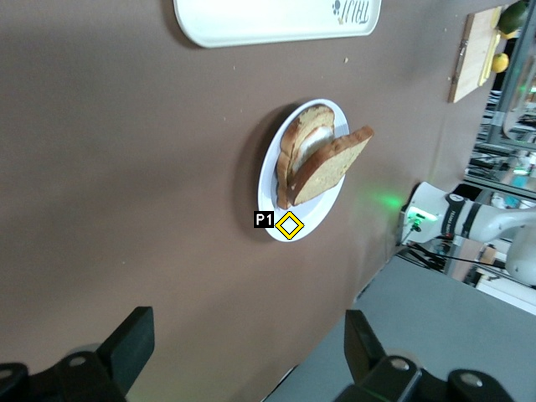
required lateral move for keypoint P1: Right
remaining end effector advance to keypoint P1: 35.1 centimetres
